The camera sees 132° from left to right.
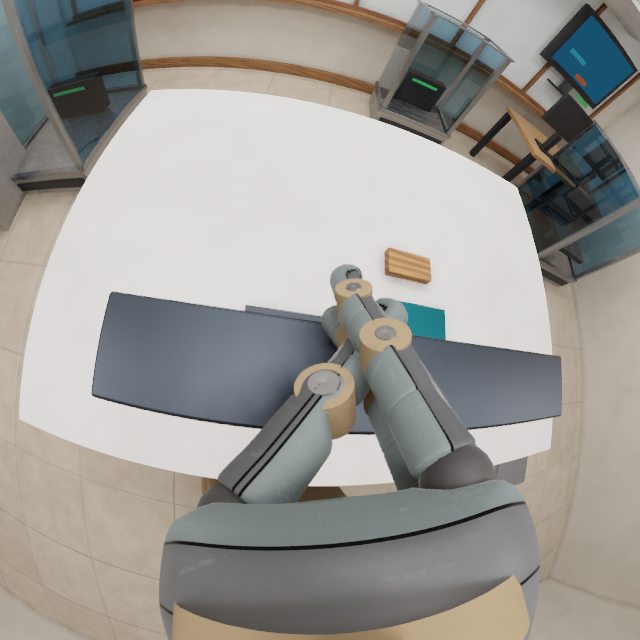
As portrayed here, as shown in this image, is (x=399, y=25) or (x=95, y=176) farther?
(x=399, y=25)

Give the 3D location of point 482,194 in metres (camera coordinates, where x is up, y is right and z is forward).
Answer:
(0.507, 0.657, 0.910)

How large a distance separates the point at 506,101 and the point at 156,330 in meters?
3.69

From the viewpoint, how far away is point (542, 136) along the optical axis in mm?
1756

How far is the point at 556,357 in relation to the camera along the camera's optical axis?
171 millimetres

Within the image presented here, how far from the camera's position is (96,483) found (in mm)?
992

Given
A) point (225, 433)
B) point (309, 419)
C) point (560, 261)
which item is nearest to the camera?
point (309, 419)

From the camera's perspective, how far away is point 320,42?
1.70 m

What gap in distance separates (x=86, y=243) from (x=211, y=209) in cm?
35.6

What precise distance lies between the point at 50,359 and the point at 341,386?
0.75 meters

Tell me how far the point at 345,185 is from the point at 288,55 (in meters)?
2.54

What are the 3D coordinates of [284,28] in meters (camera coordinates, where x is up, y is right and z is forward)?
(2.719, -0.331, 1.546)

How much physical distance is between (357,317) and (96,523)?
6.355ft

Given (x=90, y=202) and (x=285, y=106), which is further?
(x=285, y=106)

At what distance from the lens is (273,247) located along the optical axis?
63.7cm

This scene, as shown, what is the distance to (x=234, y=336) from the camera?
11.8cm

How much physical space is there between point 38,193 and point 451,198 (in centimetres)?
278.0

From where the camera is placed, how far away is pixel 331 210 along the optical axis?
0.70 m

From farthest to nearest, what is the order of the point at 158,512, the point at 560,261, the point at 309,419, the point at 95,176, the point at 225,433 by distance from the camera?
the point at 560,261 → the point at 158,512 → the point at 95,176 → the point at 225,433 → the point at 309,419

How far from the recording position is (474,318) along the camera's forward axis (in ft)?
2.42

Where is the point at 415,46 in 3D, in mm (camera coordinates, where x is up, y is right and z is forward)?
(1938, 677, 1198)

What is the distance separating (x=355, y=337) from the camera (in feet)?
0.27

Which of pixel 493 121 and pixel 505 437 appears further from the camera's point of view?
pixel 493 121
